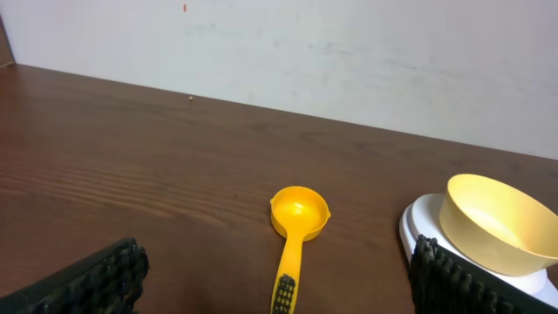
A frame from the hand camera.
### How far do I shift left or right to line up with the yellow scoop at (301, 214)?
1.0 inches right.

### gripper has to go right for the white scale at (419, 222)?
Yes.

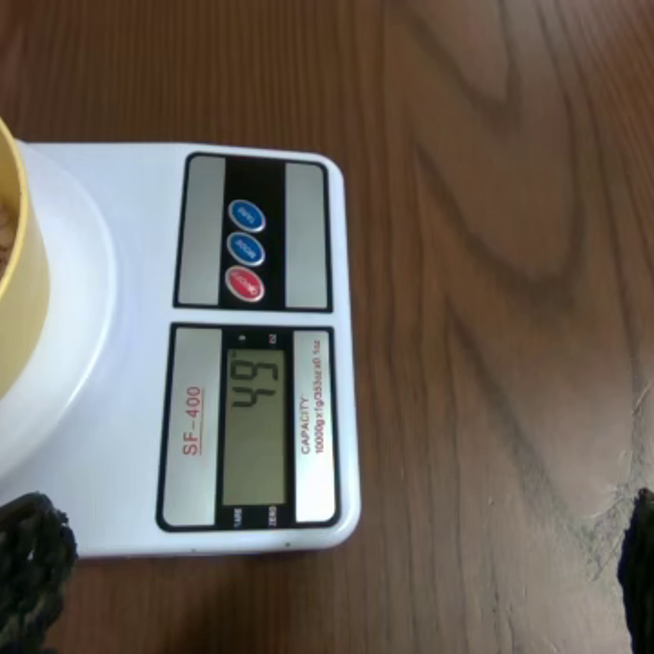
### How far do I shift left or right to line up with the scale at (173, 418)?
2.2 inches left.

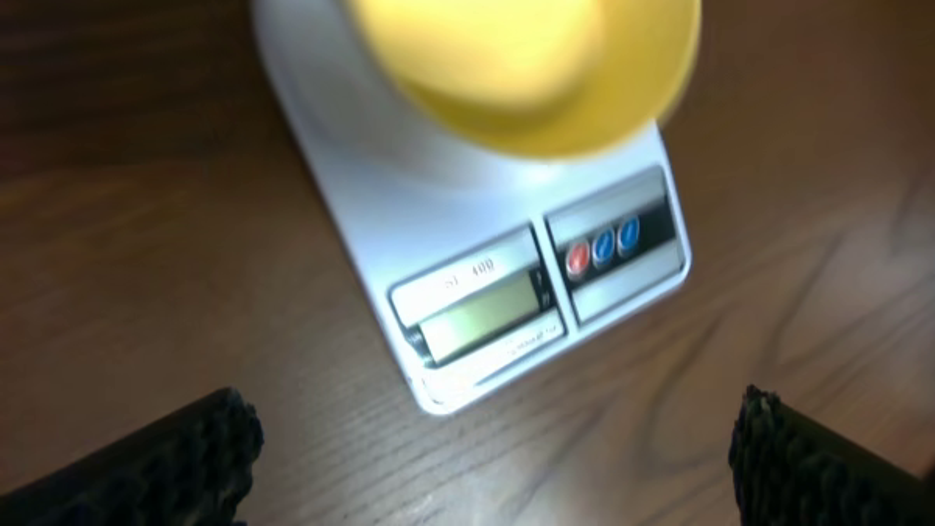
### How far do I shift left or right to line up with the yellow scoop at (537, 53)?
0.6 inches right.

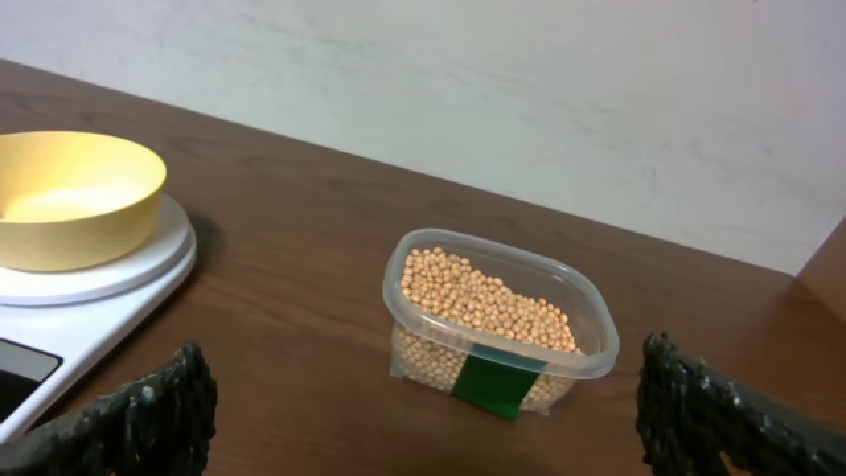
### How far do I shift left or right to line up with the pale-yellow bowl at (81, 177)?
9.7 inches left.

